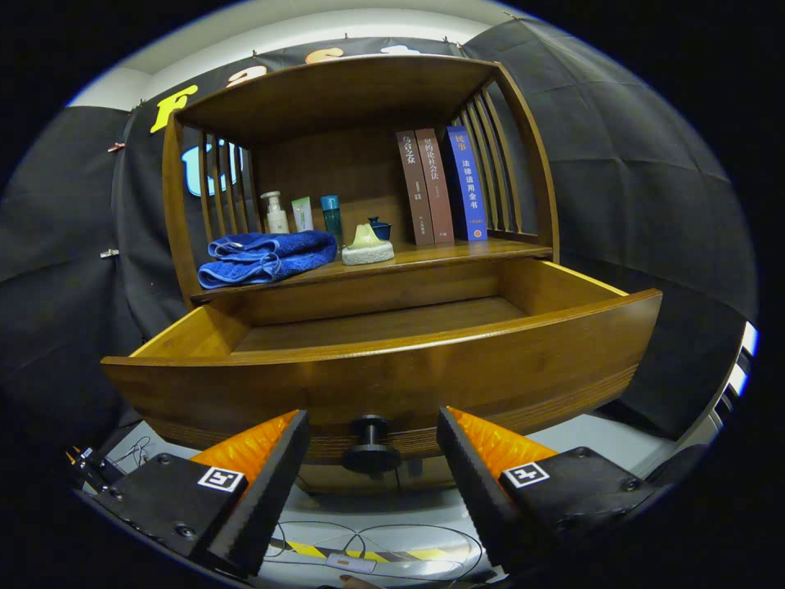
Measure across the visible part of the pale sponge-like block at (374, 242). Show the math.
Physical size: about 6.0 cm
Edge pixels: (347, 246), (389, 241)
Size in the image = sqrt((389 - 347)^2 + (246 - 241)^2) = 42 px
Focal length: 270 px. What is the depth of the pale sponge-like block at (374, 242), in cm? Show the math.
Distance from the camera = focal length * physical size / size in the image = 270 * 6.0 / 42 = 38.6 cm
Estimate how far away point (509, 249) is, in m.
0.33
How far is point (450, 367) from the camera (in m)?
0.14
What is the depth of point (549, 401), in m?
0.15
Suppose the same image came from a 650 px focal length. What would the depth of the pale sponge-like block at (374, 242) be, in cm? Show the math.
Distance from the camera = focal length * physical size / size in the image = 650 * 6.0 / 42 = 92.9 cm
